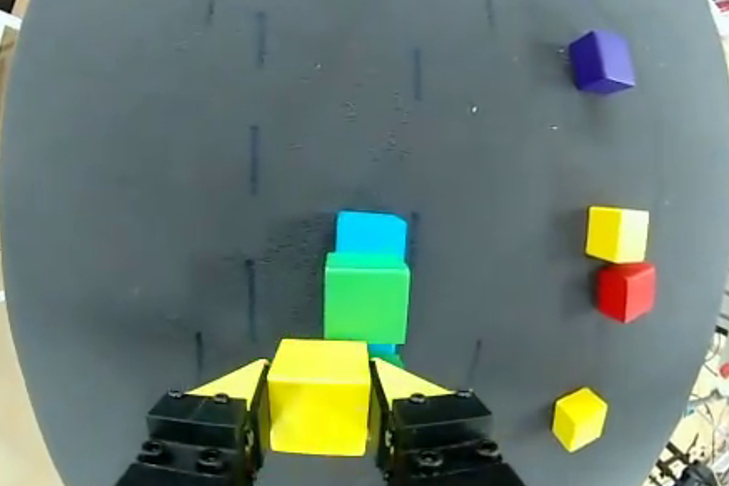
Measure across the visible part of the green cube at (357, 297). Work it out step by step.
Actual size ≈ 3.0 cm
Opposite edges: (326, 296), (407, 299)
Size in pixels = √((407 - 326)² + (299 - 296)²) = 81 px
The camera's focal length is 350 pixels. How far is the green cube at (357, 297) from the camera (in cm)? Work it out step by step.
Depth = focal length · actual size / size in pixels = 350 · 3.0 / 81 = 13.0 cm
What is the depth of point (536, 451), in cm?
19.2
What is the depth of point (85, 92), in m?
0.177
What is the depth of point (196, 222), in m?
0.184
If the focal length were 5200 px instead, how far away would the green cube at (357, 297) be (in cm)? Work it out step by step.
Depth = focal length · actual size / size in pixels = 5200 · 3.0 / 81 = 192.6 cm
